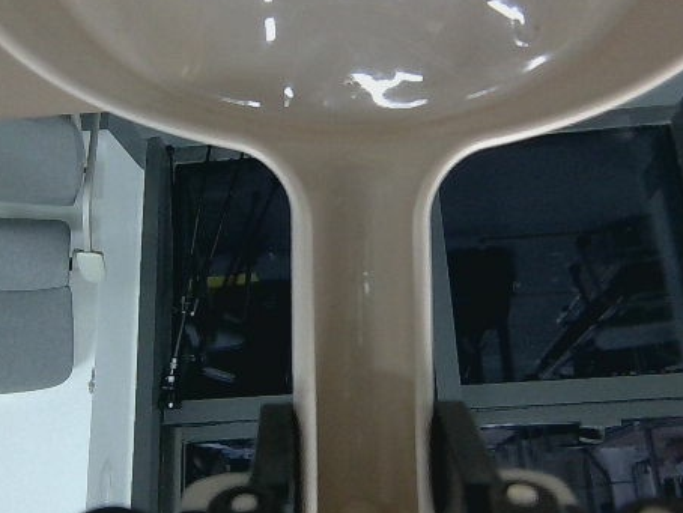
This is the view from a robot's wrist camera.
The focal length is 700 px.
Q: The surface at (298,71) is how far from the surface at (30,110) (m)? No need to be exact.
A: 0.55
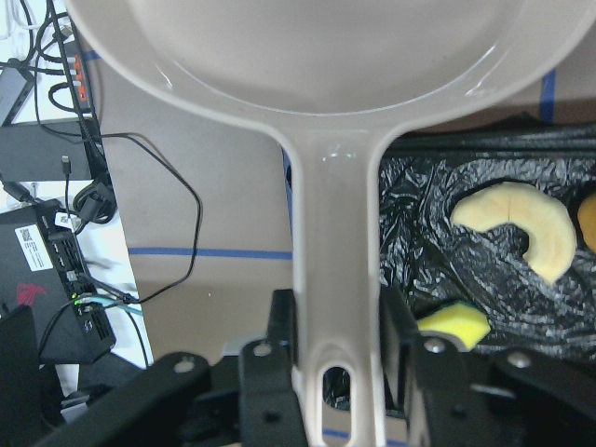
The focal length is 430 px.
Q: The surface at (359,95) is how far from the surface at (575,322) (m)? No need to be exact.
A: 0.35
